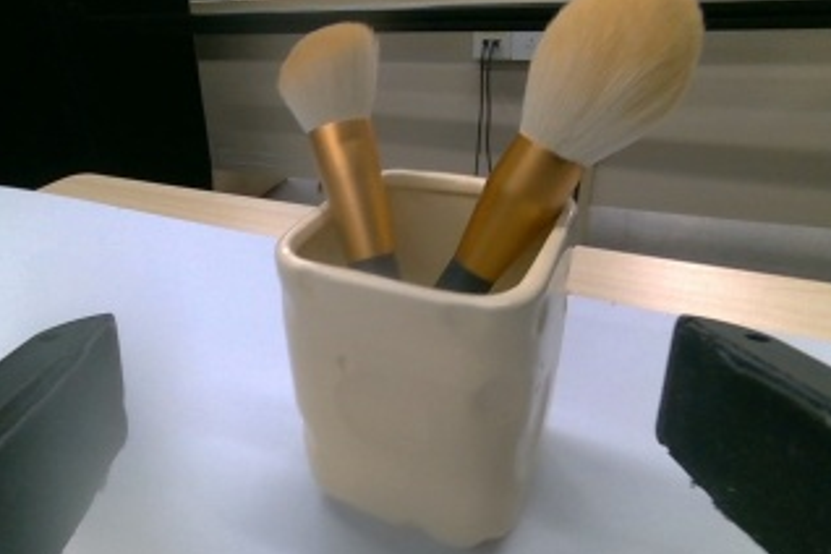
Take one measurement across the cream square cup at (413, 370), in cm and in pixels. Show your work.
Real size ~ 12.9 cm
Opposite edges: (400, 524), (430, 173)
Apparent size = sqrt((430 - 400)**2 + (524 - 173)**2) = 352 px
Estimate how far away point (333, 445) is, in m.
0.198
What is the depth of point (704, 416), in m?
0.082
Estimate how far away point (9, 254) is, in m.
0.440
